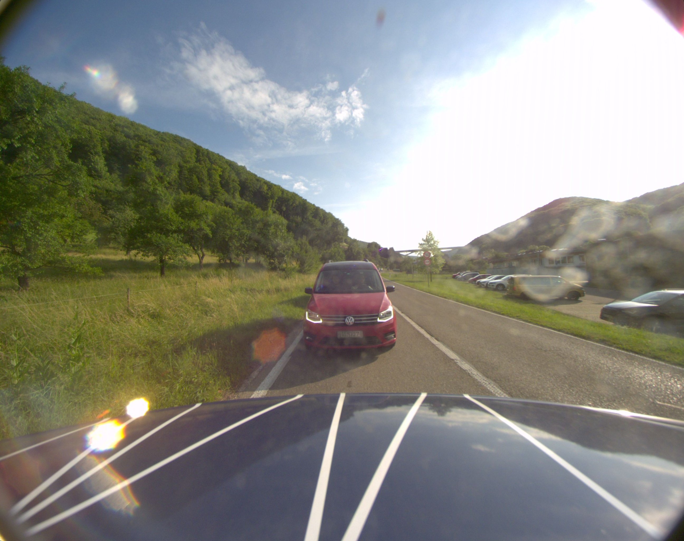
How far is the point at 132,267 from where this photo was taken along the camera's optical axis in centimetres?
2052

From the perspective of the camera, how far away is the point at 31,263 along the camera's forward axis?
429 inches

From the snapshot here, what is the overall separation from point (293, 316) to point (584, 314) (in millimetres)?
16749

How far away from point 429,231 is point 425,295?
25.1 m

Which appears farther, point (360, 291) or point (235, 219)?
point (235, 219)

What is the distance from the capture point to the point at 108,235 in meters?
29.8

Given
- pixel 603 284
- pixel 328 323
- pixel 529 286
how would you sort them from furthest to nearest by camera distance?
pixel 603 284 > pixel 529 286 > pixel 328 323

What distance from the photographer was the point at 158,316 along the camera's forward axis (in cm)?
782

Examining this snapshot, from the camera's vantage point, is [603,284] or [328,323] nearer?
[328,323]

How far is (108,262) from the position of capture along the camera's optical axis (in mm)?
21669

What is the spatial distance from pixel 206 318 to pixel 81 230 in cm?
1060

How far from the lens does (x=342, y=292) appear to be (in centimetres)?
604

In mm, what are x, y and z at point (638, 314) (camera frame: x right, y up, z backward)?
(11735, -1638, -9556)

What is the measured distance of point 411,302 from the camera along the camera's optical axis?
39.4ft

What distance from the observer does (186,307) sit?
9602mm

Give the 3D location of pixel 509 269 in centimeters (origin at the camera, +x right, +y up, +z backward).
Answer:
(4299, 105, -6209)

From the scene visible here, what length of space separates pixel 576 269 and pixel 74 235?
58.7m

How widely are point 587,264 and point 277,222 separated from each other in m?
39.6

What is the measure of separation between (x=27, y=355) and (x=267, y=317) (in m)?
4.77

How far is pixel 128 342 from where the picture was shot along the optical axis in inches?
183

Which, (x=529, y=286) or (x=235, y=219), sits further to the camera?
(x=235, y=219)

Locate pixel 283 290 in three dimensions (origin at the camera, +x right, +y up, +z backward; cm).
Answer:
(-408, -118, -1639)

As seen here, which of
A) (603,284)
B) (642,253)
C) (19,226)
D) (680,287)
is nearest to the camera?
(19,226)
